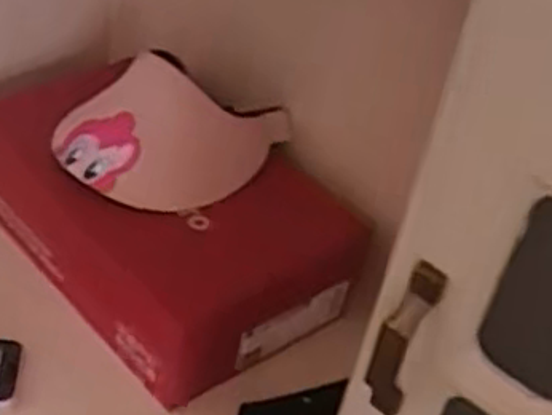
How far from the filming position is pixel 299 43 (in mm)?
758

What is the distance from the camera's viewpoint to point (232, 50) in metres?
0.805

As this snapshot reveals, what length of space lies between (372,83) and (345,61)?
0.091 ft

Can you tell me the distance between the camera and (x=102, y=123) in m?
0.810

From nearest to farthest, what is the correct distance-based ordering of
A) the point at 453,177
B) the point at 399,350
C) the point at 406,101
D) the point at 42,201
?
the point at 453,177, the point at 399,350, the point at 406,101, the point at 42,201

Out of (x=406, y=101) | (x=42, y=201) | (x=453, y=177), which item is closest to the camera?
(x=453, y=177)

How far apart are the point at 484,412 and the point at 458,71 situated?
21.5 cm

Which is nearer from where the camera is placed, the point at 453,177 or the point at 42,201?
the point at 453,177

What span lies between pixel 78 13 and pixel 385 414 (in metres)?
0.449

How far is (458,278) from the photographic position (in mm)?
529

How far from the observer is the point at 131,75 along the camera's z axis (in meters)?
0.823

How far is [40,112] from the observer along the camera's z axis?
871 millimetres

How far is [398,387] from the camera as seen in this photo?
0.589m

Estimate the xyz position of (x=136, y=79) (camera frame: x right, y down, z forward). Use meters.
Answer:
(-0.121, -0.111, 0.826)

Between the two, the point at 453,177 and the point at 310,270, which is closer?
the point at 453,177

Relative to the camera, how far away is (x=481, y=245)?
513 mm

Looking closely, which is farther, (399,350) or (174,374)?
(174,374)

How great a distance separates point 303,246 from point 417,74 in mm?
188

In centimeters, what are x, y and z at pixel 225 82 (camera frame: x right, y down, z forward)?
(-4.4, -10.9, 84.3)

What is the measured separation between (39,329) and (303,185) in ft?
0.887

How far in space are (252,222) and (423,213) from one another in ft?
1.078

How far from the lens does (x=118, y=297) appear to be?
2.556ft

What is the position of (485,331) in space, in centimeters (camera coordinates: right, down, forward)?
(11.6, 6.9, 54.2)
